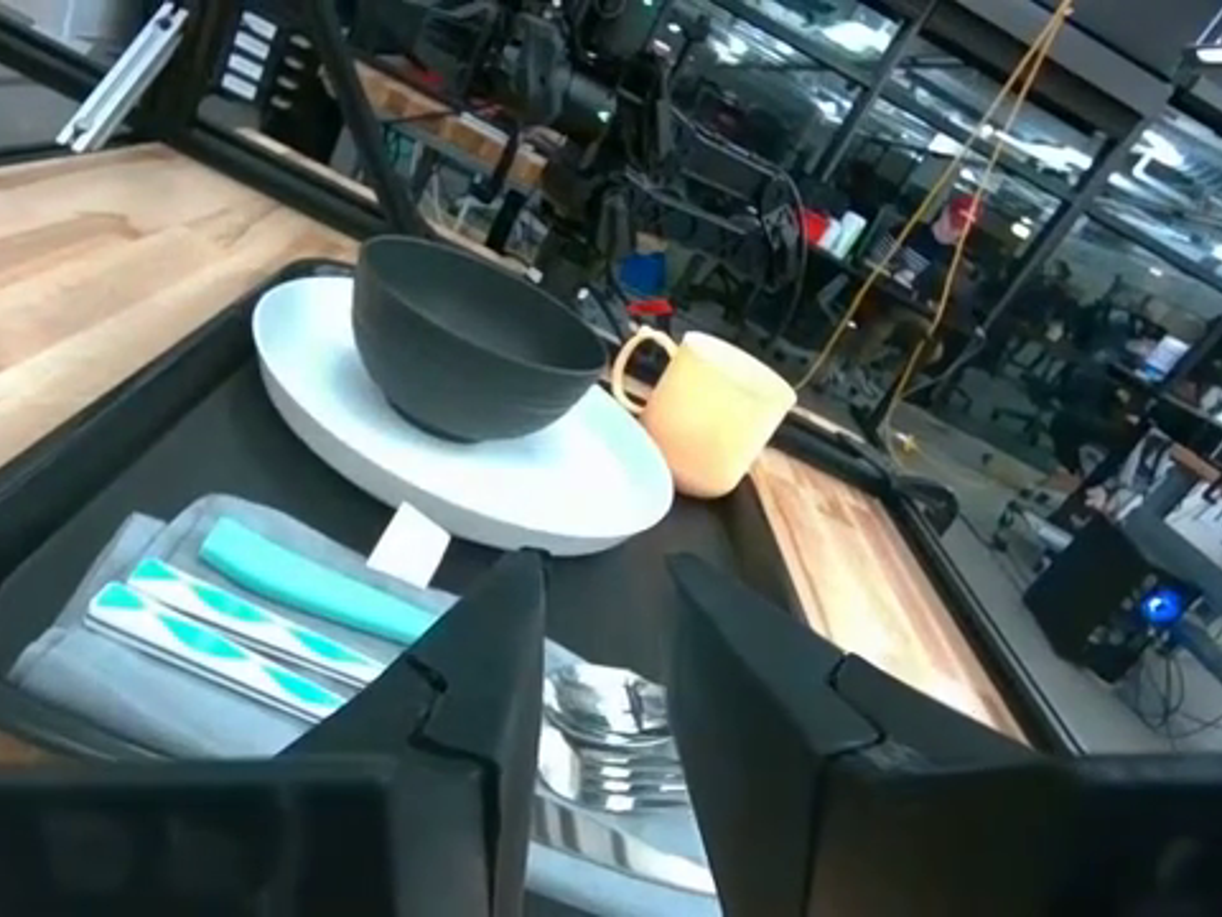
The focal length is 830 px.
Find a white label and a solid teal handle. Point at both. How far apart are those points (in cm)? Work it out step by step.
White label: at (411, 546), depth: about 35.5 cm
Solid teal handle: at (294, 582), depth: about 31.0 cm
Difference across the image: about 3.8 cm
Depth difference = 35.5 - 31.0 = 4.5 cm
Total distance = sqrt(difference across the image^2 + depth difference^2) = sqrt(3.8^2 + 4.5^2) = 5.9 cm
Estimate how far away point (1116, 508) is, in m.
3.403
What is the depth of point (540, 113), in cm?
56.0
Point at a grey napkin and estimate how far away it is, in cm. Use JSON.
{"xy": [151, 701], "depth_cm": 23.5}
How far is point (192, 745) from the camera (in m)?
0.233
